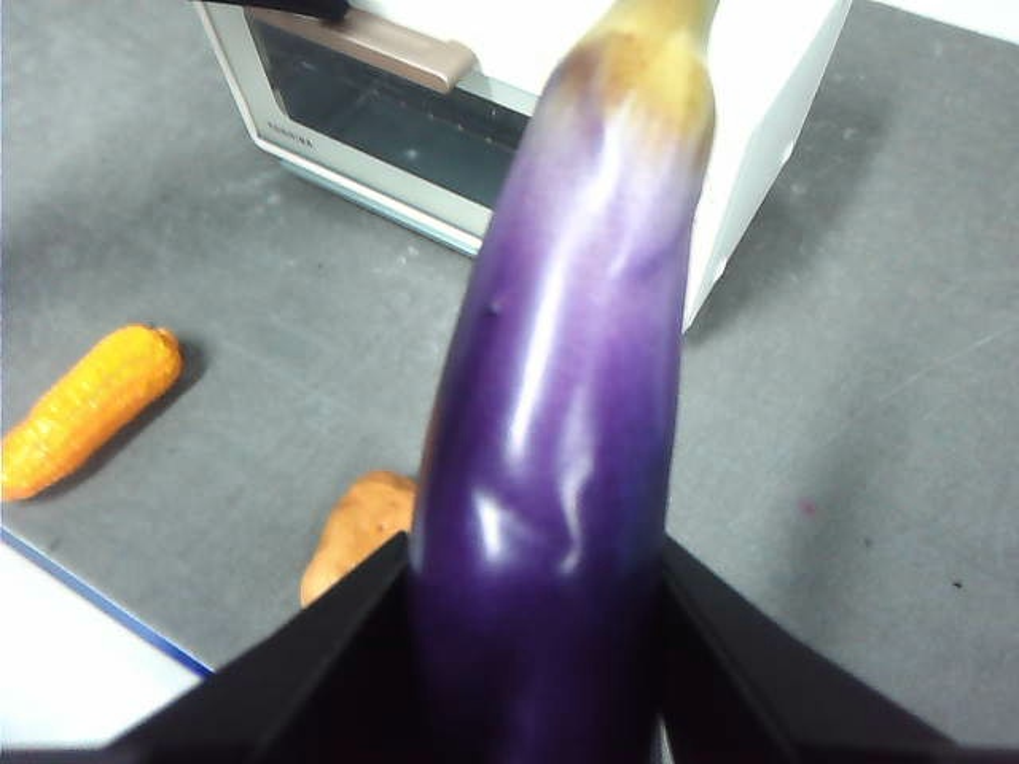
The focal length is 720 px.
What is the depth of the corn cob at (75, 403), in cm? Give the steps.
Real size ≈ 4.8 cm
Endpoints: (56, 381), (109, 442)
Size in pixels = sqrt((109 - 56)^2 + (442 - 381)^2) = 81 px
Distance = focal length * real size / size in pixels = 720 * 4.8 / 81 = 42.7 cm
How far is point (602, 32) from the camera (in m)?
0.096
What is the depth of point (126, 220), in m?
0.554
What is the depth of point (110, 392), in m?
0.443
